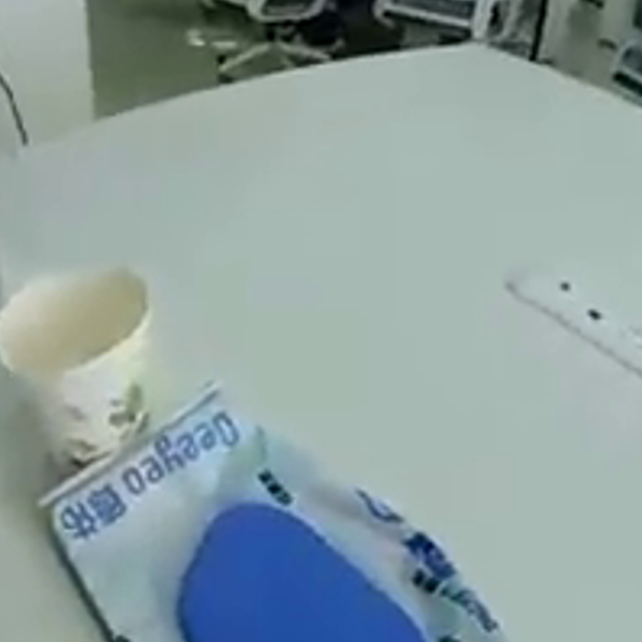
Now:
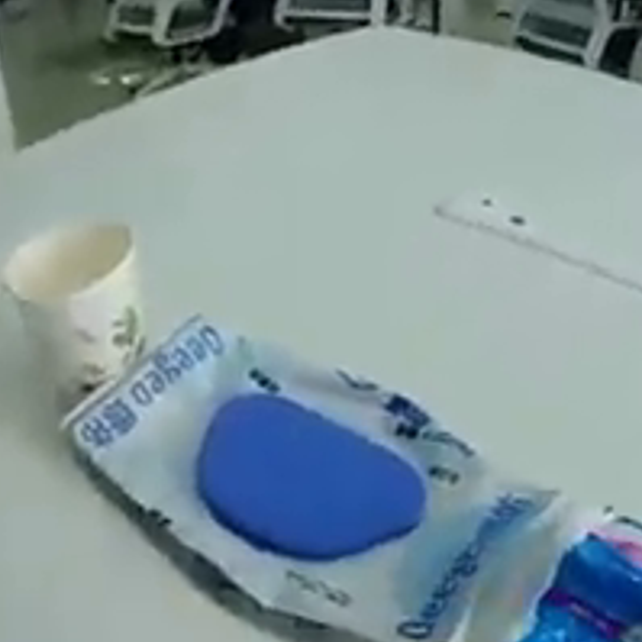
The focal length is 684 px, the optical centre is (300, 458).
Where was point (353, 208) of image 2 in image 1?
[417, 267]
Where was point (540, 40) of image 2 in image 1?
[640, 79]
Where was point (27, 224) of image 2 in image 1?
[60, 222]
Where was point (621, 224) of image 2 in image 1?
out of view
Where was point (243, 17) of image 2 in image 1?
[344, 3]
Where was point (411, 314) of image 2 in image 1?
[458, 421]
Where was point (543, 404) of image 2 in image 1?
[582, 564]
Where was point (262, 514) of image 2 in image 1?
out of view
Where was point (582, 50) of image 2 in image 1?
out of view
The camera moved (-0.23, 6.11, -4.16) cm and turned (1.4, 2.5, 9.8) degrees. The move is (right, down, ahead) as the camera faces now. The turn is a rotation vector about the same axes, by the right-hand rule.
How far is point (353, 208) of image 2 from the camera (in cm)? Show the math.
Match in image 1: (417, 267)
Lens distortion: too large to triangulate
Estimated depth ≈ 48.5 cm
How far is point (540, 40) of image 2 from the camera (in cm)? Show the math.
Match in image 1: (640, 79)
Lens distortion: too large to triangulate
Estimated depth ≈ 224.2 cm
